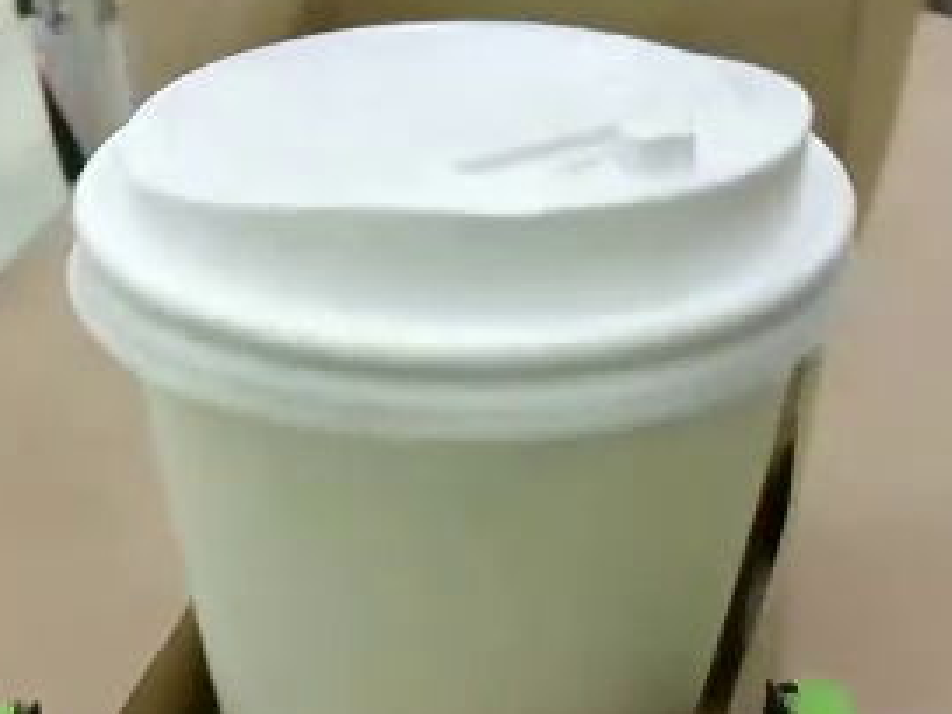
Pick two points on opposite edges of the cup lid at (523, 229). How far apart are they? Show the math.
True size ≈ 7.9 cm
Edges: (78, 229), (852, 229)
Size in pixels = 852 - 78 = 774 px
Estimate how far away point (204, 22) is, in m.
0.177
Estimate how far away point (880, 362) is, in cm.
41.2
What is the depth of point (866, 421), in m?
0.382
